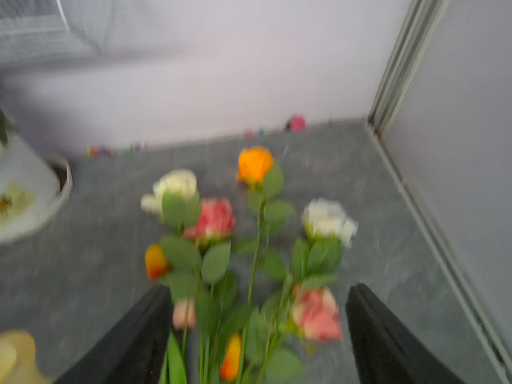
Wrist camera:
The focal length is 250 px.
width check, the pink rose at <315, 309> vs 10 centimeters: is it wider
No.
What's farther from the viewpoint: the small orange bloom at <156, 262> or the pink rose at <315, 309>?
Ranking the small orange bloom at <156, 262> and the pink rose at <315, 309> by depth, the farther comes out as the small orange bloom.
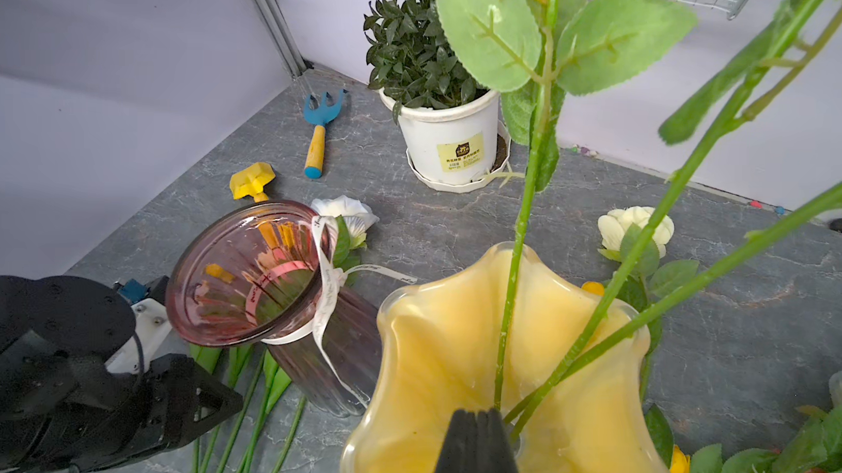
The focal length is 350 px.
width check, the white round plant pot at <452, 141> vs 20 centimeters: is it wider
No.
What's farther from the viewpoint: the white round plant pot at <452, 141> or the leafy rose stem at <545, 81>?
Ranking the white round plant pot at <452, 141> and the leafy rose stem at <545, 81> by depth, the farther comes out as the white round plant pot.
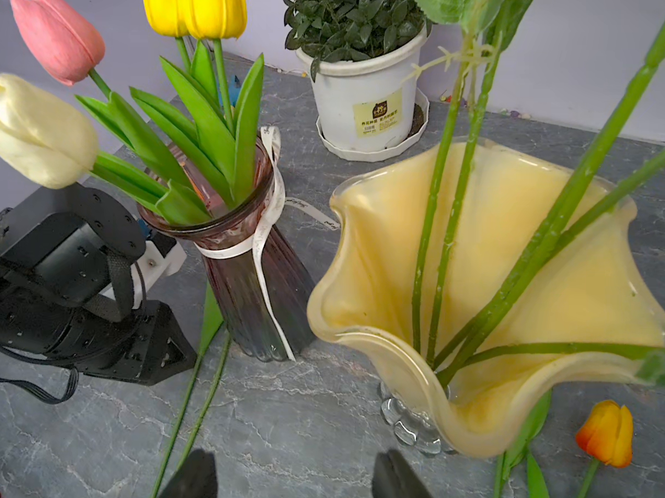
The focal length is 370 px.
What's farther from the viewpoint: the yellow vase at <589, 299> or the potted plant at <355, 21>?
Ranking the yellow vase at <589, 299> and the potted plant at <355, 21> by depth, the farther comes out as the potted plant.
